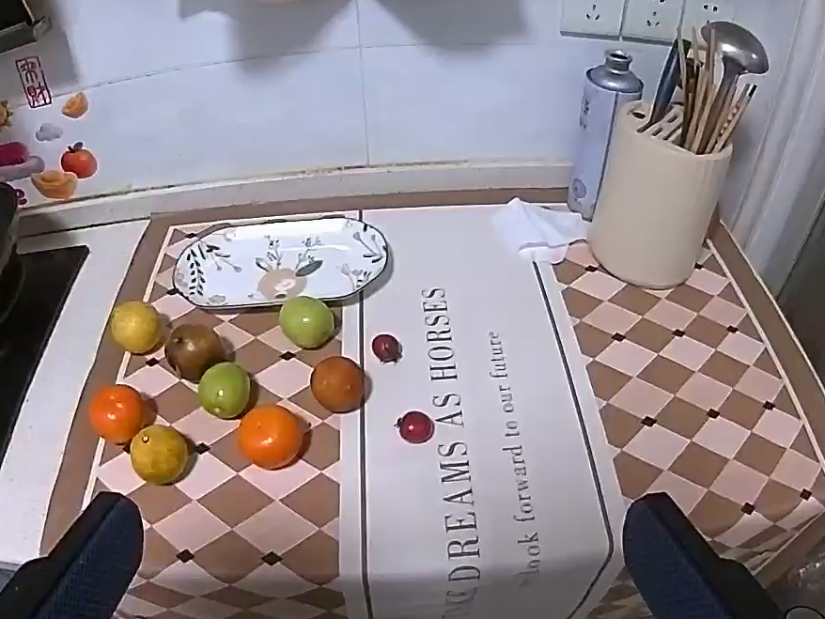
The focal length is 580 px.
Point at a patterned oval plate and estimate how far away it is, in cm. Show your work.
Position in the image: (326, 258)
Edge pixels: (174, 271), (388, 254)
Size in pixels = sqrt((388 - 174)^2 + (271 - 254)^2) = 215 px
Actual size: about 28.2 cm
Distance from the camera = focal length * actual size / size in pixels = 580 * 28.2 / 215 = 76.1 cm
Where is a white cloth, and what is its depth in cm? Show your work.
Position in the image: (539, 233)
Edge pixels: (494, 221), (574, 242)
Size in pixels = sqrt((574 - 494)^2 + (242 - 221)^2) = 83 px
Actual size: about 11.5 cm
Distance from the camera = focal length * actual size / size in pixels = 580 * 11.5 / 83 = 80.4 cm
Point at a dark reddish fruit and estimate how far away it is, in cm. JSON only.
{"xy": [414, 424], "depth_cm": 57.4}
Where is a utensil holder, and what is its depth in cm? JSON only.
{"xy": [660, 191], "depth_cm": 60.3}
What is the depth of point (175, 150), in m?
0.790
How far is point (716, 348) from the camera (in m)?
0.624
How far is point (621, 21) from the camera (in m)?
0.653
